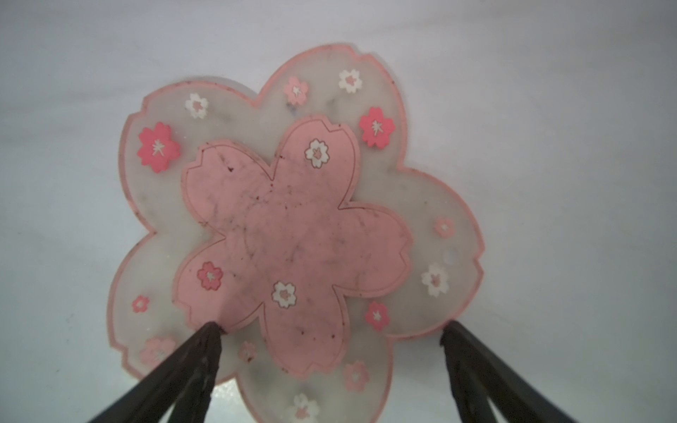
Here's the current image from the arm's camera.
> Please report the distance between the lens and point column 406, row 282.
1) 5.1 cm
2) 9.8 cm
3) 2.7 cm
2
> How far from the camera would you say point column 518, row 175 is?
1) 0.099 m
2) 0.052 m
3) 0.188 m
1
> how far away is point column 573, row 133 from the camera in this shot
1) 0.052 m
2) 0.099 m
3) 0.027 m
2
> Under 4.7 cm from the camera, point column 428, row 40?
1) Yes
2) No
2
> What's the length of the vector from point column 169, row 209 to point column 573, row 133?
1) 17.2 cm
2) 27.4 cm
1
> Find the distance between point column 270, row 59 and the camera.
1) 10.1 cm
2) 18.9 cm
1
